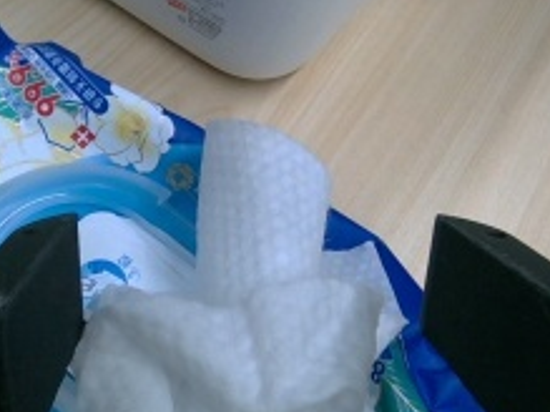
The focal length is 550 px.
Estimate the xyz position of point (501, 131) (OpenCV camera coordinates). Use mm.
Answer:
(102, -34, 265)

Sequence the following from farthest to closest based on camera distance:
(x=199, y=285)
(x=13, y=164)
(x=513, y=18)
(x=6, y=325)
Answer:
(x=513, y=18), (x=13, y=164), (x=199, y=285), (x=6, y=325)

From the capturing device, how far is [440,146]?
0.25m

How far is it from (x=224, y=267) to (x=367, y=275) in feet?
0.18

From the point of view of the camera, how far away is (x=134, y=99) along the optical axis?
0.532 ft

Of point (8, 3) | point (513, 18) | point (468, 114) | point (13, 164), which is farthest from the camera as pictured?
point (513, 18)

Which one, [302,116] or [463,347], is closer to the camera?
[463,347]

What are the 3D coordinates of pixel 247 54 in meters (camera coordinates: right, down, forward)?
(-0.012, -0.060, 0.217)

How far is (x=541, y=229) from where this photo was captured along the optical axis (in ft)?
0.81

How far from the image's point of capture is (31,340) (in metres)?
0.07

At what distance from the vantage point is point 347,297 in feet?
0.33

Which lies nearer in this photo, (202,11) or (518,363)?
(518,363)

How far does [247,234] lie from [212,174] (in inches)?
0.80

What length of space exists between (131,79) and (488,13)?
0.619 feet

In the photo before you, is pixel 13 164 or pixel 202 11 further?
pixel 202 11

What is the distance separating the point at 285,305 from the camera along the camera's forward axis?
0.316 ft

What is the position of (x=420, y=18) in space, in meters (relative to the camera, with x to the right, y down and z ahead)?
(0.072, -0.094, 0.285)

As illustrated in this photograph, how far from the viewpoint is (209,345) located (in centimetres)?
9.1

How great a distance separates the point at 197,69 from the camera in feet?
0.79

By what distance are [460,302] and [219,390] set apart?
0.04 meters

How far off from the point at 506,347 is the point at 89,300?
3.59 inches

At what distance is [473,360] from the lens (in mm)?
91

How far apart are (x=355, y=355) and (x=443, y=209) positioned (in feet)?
0.51
